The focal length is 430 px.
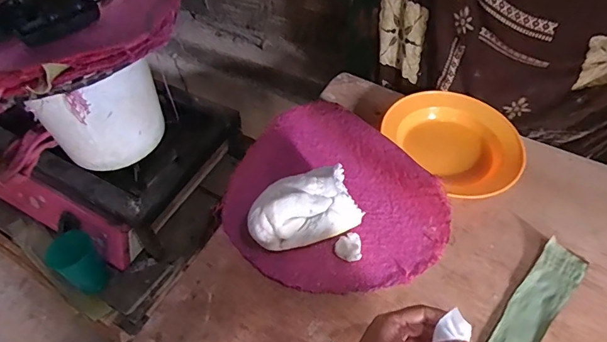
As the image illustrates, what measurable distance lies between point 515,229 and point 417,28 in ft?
1.167

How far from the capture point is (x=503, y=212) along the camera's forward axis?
652 millimetres

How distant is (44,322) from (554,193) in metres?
1.642

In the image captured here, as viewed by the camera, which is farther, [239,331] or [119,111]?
[119,111]

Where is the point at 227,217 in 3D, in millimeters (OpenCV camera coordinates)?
(-115, 70, 634)

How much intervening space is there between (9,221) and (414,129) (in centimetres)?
89.9

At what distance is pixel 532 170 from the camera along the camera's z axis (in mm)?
708

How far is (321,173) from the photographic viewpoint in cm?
60.0

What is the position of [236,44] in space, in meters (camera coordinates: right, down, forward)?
(-0.175, -0.325, 1.085)

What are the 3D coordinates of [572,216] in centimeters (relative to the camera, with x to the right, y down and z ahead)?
(39.9, 6.8, 65.6)

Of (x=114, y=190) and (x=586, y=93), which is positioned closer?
(x=586, y=93)

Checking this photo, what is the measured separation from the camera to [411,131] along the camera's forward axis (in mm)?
740

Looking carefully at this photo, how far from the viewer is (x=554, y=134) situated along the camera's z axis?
0.742m

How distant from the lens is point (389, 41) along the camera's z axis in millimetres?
758

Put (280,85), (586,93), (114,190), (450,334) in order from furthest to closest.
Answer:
(280,85) → (114,190) → (586,93) → (450,334)

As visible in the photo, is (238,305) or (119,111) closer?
(238,305)

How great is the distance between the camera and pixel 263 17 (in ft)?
3.565

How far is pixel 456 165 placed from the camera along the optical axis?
0.723 meters

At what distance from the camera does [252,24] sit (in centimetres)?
113.4

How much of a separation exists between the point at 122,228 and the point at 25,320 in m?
1.121

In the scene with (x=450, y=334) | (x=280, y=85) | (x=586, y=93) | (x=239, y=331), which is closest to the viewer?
(x=450, y=334)

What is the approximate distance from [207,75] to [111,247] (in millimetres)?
582

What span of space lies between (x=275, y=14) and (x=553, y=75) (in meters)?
0.644
